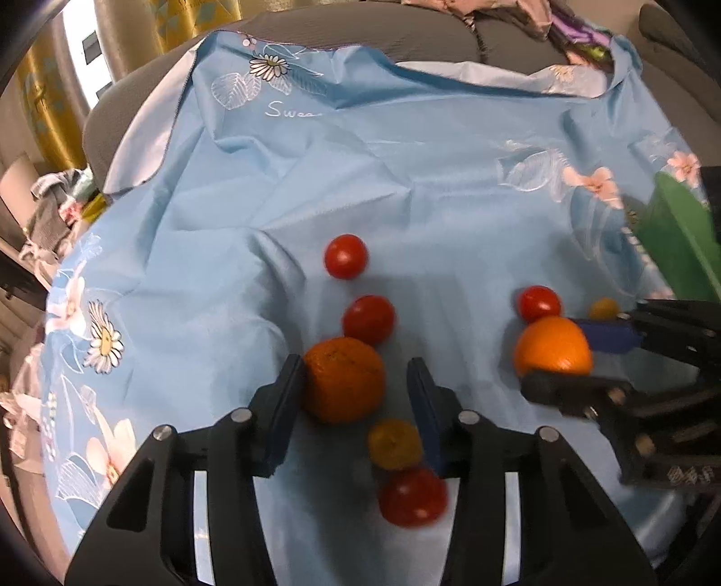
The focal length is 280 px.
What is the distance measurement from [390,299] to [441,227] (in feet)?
0.23

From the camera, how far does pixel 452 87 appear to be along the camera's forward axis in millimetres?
361

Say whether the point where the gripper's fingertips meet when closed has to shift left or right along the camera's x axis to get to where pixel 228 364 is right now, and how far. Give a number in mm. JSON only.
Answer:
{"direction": "left", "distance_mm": 68}

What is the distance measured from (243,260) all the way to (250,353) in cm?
5.7

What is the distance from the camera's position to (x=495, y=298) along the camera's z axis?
16.2 cm

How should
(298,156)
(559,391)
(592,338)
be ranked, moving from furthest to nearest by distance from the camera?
(298,156), (592,338), (559,391)

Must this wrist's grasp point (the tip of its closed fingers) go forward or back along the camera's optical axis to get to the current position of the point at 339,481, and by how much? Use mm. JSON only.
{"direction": "back", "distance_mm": 20}

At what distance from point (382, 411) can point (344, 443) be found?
0.03 m

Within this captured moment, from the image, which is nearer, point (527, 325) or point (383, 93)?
point (527, 325)

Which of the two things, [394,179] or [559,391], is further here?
[394,179]

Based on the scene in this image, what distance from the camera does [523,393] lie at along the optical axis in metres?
0.11

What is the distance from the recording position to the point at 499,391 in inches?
5.18

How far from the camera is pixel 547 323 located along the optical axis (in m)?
0.12

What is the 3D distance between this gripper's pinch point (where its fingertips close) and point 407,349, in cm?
3.3

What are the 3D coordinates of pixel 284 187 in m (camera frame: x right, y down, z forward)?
(-0.061, -0.085, 0.203)

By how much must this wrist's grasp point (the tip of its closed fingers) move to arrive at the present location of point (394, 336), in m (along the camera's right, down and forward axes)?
(0.019, -0.011, 0.025)

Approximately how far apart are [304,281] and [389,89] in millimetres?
364

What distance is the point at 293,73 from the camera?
0.957ft

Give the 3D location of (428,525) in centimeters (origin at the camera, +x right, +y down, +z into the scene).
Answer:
(3.3, 11.2, 9.6)

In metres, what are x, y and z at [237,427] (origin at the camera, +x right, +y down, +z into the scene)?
(-0.036, 0.038, 0.067)

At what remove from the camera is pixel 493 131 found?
0.919 feet

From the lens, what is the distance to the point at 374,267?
18.2 cm

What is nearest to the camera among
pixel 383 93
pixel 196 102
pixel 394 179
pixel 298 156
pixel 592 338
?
pixel 592 338

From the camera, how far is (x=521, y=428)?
11.8 centimetres

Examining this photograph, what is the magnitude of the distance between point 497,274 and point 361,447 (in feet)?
0.45

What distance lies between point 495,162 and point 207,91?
0.37 meters

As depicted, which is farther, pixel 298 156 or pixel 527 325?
pixel 298 156
